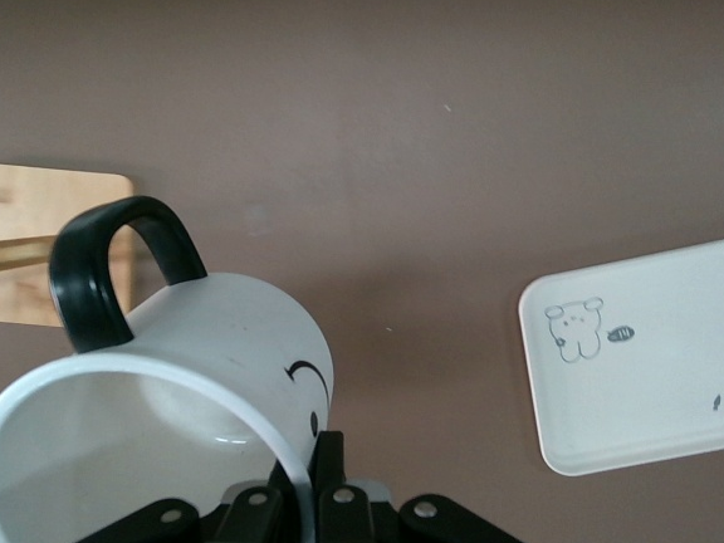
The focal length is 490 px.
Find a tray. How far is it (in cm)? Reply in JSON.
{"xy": [632, 340], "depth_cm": 50.1}
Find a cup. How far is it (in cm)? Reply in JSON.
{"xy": [180, 399], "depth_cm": 20.9}
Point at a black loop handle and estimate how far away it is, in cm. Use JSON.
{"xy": [82, 288], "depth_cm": 11.7}
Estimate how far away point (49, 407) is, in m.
0.159
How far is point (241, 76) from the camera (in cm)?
47.3
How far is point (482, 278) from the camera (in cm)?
49.6
